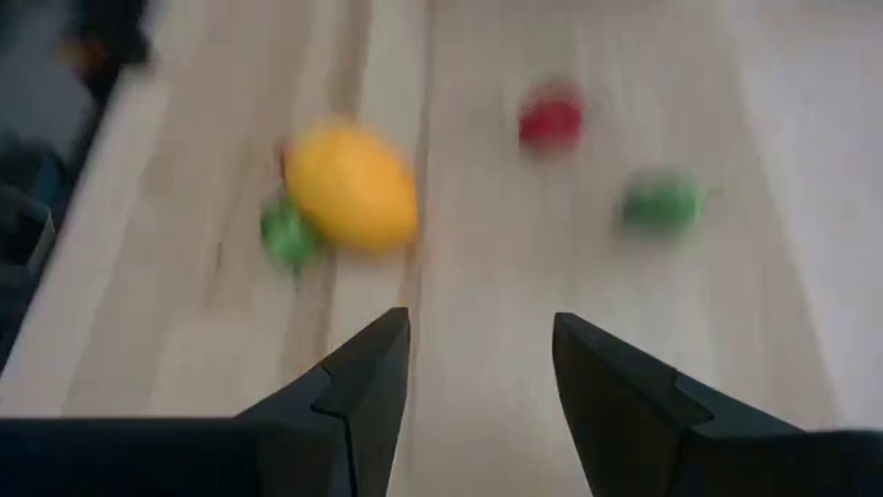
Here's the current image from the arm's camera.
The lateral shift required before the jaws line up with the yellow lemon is 5.5 cm left.
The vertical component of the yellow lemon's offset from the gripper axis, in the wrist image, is 1.6 cm up.
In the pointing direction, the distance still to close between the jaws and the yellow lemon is 11.1 cm.
